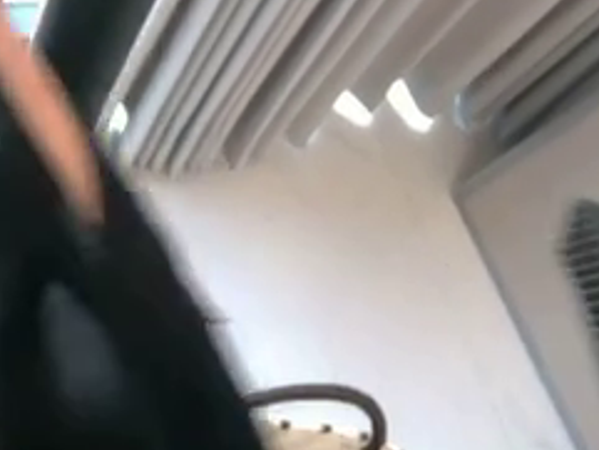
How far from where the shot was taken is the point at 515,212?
4.439 ft

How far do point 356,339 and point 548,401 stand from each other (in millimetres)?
359

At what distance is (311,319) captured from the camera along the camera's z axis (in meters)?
1.203

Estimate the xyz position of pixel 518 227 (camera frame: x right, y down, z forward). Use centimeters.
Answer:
(36.0, 0.6, 135.1)

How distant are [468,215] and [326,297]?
336mm

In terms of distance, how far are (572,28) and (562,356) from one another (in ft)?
1.674

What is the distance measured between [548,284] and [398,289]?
0.243 meters

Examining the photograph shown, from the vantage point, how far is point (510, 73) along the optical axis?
4.378 feet

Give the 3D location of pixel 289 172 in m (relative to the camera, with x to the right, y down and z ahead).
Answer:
(-0.017, -0.083, 1.308)

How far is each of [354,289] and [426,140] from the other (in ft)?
1.064

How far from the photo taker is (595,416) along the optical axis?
1.274 meters

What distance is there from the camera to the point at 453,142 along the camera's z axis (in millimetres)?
1436

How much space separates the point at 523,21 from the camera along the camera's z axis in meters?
1.209

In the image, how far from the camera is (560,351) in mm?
1307

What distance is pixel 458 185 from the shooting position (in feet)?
4.638

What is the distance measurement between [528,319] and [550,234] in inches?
5.76

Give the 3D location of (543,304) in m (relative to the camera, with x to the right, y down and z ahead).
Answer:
(0.393, 0.130, 1.325)

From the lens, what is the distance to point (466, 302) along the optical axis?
1.345 metres
